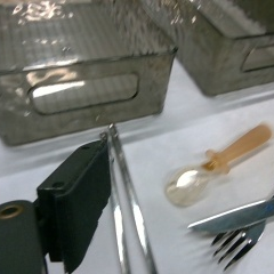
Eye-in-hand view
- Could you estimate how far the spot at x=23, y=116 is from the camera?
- About 20.3 centimeters
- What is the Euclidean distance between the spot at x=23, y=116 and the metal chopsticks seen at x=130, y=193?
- About 10.2 centimeters
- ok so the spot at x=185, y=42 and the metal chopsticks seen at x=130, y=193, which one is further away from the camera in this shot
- The spot at x=185, y=42
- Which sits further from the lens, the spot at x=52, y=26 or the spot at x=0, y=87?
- The spot at x=52, y=26
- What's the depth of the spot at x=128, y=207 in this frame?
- About 19.7 centimeters
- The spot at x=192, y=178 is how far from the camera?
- About 21.3 centimeters
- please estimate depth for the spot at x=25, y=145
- About 22.9 centimeters
